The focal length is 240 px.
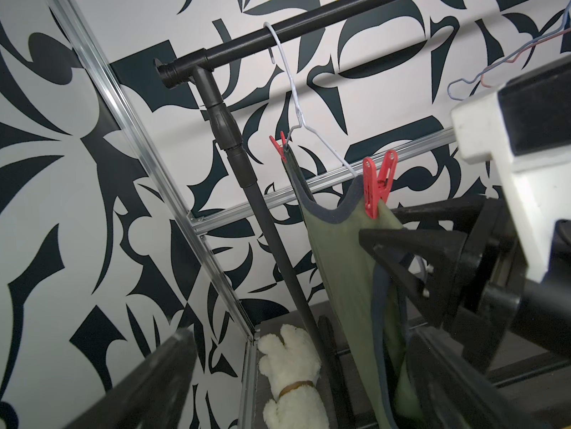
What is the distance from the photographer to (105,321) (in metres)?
0.392

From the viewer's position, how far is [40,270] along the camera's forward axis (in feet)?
1.066

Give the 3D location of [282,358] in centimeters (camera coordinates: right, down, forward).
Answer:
(-0.4, 32.1, 58.5)

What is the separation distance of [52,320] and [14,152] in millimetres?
210

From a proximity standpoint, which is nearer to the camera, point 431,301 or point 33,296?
point 431,301

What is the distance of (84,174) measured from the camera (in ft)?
1.376

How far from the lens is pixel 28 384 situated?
0.287m

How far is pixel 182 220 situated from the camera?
646 mm

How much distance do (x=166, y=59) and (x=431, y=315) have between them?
62.0 cm

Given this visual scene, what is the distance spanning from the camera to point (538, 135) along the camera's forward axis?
0.323 ft

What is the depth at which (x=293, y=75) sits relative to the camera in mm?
538

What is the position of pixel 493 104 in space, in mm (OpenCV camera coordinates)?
(97, -48, 105)

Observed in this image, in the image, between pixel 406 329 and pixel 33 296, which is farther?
pixel 33 296

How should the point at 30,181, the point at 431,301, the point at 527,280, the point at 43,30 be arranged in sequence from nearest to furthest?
the point at 527,280
the point at 431,301
the point at 30,181
the point at 43,30

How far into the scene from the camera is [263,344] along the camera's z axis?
2.044 feet

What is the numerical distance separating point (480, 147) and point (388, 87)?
1.772 ft

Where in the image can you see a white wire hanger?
(293,92)

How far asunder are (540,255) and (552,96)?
0.233 feet
